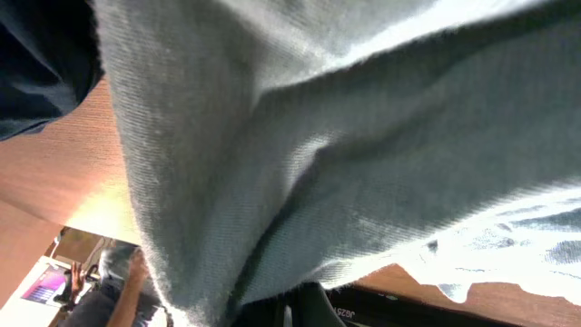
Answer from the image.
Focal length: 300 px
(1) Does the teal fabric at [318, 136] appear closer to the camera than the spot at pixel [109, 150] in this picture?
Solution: yep
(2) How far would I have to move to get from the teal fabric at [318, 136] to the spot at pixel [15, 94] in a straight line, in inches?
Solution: ~3.1 inches
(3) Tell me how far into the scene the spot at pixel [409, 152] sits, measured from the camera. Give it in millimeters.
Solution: ~82 millimeters
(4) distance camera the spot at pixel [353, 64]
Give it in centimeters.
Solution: ~7.6 centimeters
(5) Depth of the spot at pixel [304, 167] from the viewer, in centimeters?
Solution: ~8.8 centimeters
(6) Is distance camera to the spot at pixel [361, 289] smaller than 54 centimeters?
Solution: yep
